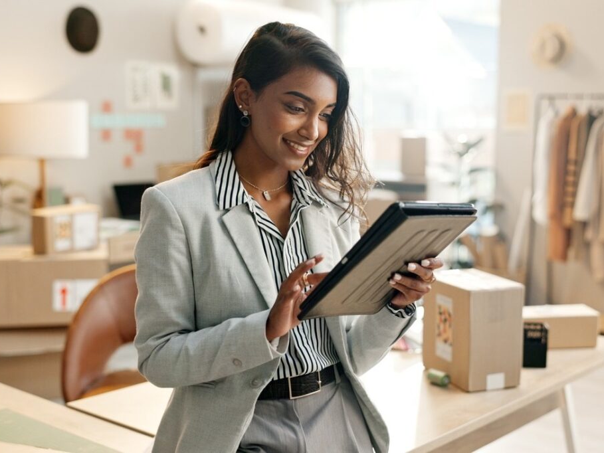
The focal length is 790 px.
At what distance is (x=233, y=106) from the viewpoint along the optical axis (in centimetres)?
167

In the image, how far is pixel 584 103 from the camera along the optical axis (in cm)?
612

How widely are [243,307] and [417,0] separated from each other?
6.66 metres

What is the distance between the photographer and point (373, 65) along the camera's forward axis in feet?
26.4

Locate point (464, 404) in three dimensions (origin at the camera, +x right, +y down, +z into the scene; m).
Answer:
(0.44, 0.48, 2.13)

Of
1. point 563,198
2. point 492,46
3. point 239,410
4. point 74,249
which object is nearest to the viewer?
point 239,410

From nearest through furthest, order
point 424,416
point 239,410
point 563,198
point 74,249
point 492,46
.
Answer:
point 239,410, point 424,416, point 74,249, point 563,198, point 492,46

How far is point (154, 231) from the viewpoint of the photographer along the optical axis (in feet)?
4.95

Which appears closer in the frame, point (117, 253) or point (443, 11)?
point (117, 253)

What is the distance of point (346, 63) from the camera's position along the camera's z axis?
317 inches

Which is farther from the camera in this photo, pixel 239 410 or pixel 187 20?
pixel 187 20

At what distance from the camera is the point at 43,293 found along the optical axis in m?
4.36

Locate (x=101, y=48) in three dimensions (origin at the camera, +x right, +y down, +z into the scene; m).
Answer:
(-1.56, -1.39, 6.13)

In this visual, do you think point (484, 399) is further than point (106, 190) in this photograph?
No

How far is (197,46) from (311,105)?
519 cm

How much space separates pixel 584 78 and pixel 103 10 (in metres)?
3.76

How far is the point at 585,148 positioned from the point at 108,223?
3485 millimetres

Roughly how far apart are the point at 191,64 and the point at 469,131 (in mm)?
2667

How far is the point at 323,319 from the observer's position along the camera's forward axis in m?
1.68

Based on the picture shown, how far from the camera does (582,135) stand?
5.75m

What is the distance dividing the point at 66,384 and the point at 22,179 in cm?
331

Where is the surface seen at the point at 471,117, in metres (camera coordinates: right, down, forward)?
(1.62, -1.04, 7.54)

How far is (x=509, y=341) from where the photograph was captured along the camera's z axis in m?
2.27
